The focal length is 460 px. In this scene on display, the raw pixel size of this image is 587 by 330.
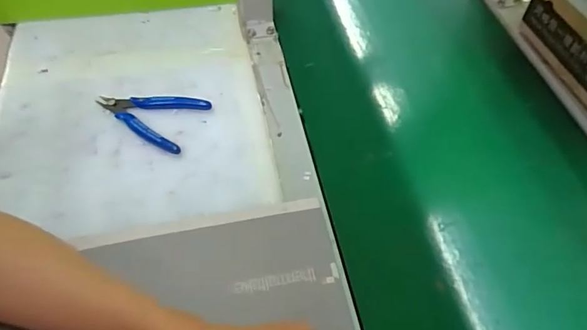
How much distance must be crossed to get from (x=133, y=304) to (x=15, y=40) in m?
0.449

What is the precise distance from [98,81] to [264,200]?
0.871 feet

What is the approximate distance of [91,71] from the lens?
1.840 feet

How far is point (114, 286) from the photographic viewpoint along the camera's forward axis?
0.352m

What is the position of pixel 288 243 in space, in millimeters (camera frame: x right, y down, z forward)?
(-5, 70, 412)

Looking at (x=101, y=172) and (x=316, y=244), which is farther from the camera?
(x=101, y=172)

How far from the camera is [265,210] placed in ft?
1.413

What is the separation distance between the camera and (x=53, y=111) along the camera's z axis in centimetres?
51.0

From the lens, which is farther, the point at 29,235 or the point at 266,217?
the point at 266,217

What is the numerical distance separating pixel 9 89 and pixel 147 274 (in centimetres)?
31.6

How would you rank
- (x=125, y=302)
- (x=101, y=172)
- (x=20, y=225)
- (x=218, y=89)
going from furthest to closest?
1. (x=218, y=89)
2. (x=101, y=172)
3. (x=20, y=225)
4. (x=125, y=302)

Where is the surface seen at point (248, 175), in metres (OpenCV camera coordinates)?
(-0.045, 0.011, 0.458)

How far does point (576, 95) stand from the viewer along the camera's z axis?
0.523 meters

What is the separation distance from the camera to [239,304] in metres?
0.378

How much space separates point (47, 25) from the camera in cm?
61.8

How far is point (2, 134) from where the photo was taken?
497 mm

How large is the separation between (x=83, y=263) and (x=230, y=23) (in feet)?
1.233

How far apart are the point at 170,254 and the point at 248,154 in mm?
130

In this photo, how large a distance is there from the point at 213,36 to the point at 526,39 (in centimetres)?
40.7

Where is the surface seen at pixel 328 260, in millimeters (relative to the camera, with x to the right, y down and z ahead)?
(30, 83, 401)

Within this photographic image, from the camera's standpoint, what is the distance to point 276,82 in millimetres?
550

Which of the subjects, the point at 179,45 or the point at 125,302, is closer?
the point at 125,302

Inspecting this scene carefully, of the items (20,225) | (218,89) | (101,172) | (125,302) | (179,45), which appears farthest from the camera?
(179,45)
